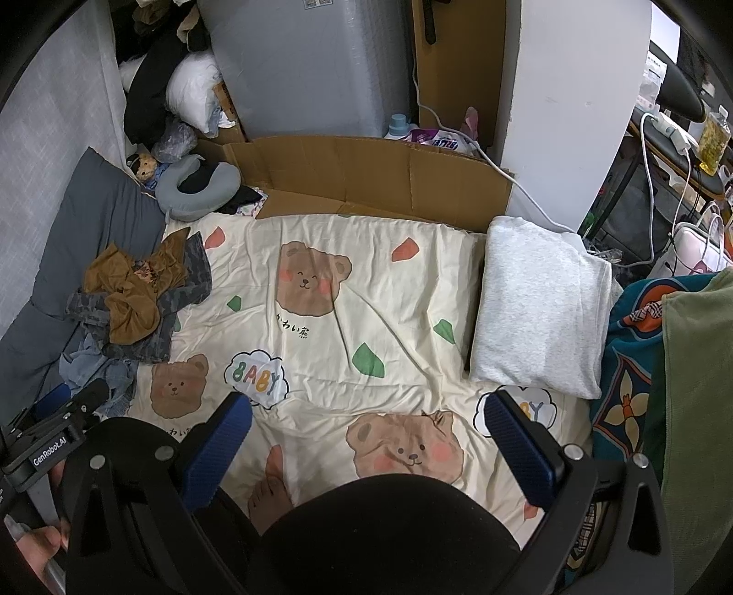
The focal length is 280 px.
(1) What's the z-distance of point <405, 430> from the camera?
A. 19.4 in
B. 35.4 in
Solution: A
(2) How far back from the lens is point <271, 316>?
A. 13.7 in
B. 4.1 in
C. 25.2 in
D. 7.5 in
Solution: C
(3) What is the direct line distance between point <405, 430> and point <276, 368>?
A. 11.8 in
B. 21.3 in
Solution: A
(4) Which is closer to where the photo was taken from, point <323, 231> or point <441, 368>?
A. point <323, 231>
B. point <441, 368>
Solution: B
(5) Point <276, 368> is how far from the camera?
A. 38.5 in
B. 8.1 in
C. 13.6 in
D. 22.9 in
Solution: D
